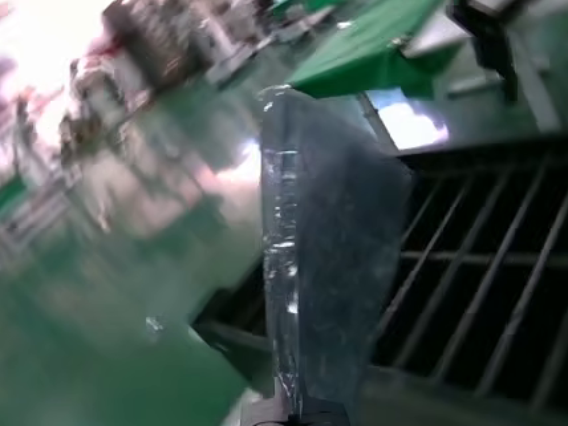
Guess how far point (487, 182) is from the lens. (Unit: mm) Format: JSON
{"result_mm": 527}
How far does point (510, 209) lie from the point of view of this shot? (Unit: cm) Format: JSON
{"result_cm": 48.7}
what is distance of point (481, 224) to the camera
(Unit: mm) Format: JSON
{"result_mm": 489}
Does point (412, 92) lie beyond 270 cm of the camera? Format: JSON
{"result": false}
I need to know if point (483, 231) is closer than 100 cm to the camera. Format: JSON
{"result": true}
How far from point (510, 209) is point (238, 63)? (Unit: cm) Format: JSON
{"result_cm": 630.1}
